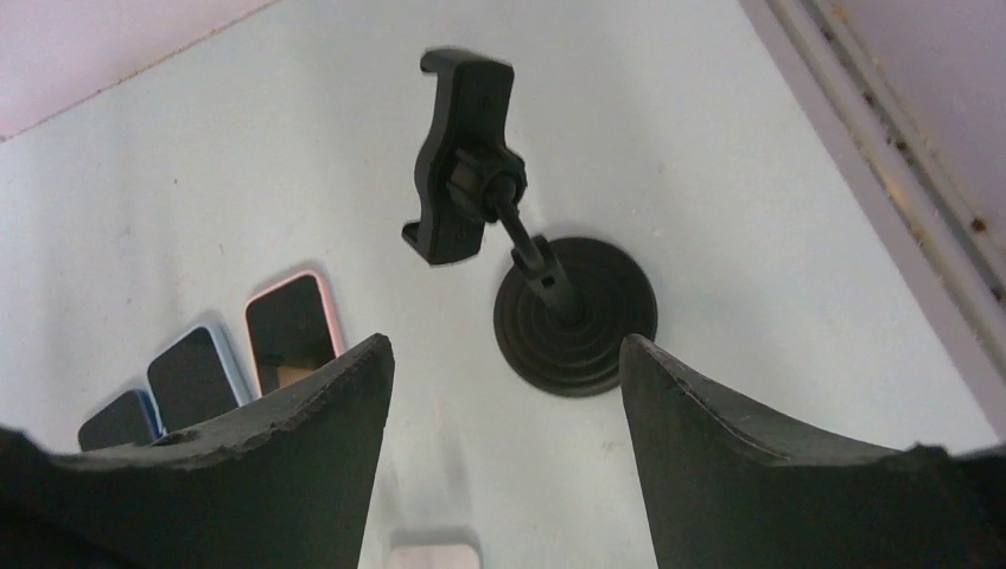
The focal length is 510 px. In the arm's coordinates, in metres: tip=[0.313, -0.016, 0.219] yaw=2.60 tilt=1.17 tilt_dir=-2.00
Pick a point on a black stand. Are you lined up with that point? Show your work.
Black stand: at (571, 355)
Going straight down, the gripper lands at: (587, 390)
Gap right in the picture ≈ -0.008 m
Gap up in the picture ≈ 0.023 m
Picture right, in the arm's axes = (cos(yaw), sin(yaw)) = (cos(2.60), sin(2.60)) = (-0.857, 0.516)
Picture up, in the arm's axes = (-sin(yaw), cos(yaw)) = (-0.516, -0.857)
Move = gap right × picture right + gap up × picture up = -0.008 × (-0.857, 0.516) + 0.023 × (-0.516, -0.857) = (-0.005, -0.024) m
Goal = tip + move = (0.313, -0.016) + (-0.005, -0.024) = (0.308, -0.040) m
Distance to move = √((-0.005)² + (-0.024)²) = 0.025 m
Lined up (within 0.02 m)? 0.025 ≥ 0.02, so no
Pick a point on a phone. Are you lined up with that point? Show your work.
Phone: at (294, 337)
Going straight down, the gripper lands at: (587, 390)
Gap right in the picture ≈ -0.223 m
Gap up in the picture ≈ 0.045 m
Picture right, in the arm's axes = (cos(yaw), sin(yaw)) = (cos(2.60), sin(2.60)) = (-0.857, 0.516)
Picture up, in the arm's axes = (-sin(yaw), cos(yaw)) = (-0.516, -0.857)
Move = gap right × picture right + gap up × picture up = -0.223 × (-0.857, 0.516) + 0.045 × (-0.516, -0.857) = (0.168, -0.154) m
Goal = tip + move = (0.313, -0.016) + (0.168, -0.154) = (0.481, -0.170) m
Distance to move = √(0.168² + (-0.154)²) = 0.228 m
Lined up (within 0.02 m)? 0.228 ≥ 0.02, so no
